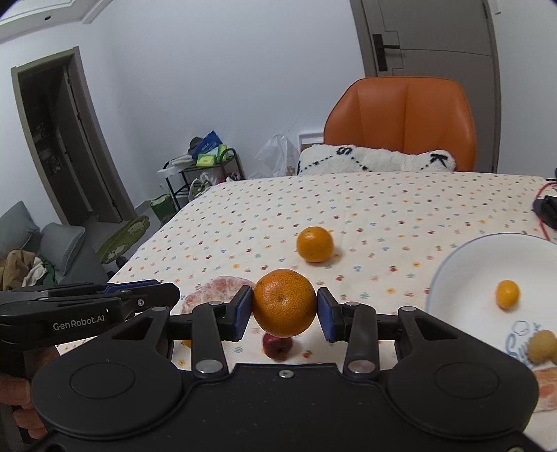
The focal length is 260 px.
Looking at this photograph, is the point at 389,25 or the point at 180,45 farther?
the point at 180,45

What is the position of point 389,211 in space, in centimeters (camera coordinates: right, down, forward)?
(13.9, -2.5, 33.2)

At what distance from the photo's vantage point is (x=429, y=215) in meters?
0.305

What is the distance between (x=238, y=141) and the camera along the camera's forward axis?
1.848 meters

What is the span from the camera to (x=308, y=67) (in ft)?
4.566

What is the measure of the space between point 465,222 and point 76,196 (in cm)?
403.2

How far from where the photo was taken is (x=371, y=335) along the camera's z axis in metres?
0.074

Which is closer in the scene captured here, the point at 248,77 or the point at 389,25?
the point at 389,25

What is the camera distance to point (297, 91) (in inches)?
59.41

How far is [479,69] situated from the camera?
996mm

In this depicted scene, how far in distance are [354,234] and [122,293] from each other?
0.840 ft

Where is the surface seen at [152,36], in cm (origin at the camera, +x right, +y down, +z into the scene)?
(-108.2, -156.5, 144.9)

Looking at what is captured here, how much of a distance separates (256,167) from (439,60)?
1.505m

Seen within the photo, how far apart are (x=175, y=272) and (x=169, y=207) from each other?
1.940m

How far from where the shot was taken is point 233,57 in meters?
1.460

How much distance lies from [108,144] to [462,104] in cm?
284.6

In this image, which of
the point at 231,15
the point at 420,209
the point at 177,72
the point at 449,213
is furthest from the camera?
the point at 177,72

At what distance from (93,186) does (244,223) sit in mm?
2986

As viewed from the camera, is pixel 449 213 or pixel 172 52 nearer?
pixel 449 213

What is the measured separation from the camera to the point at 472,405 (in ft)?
0.113

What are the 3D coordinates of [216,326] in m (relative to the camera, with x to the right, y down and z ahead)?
(-0.023, 0.032, 0.079)

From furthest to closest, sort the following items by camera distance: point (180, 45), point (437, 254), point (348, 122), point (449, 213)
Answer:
1. point (180, 45)
2. point (348, 122)
3. point (449, 213)
4. point (437, 254)

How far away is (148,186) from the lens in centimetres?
243.4
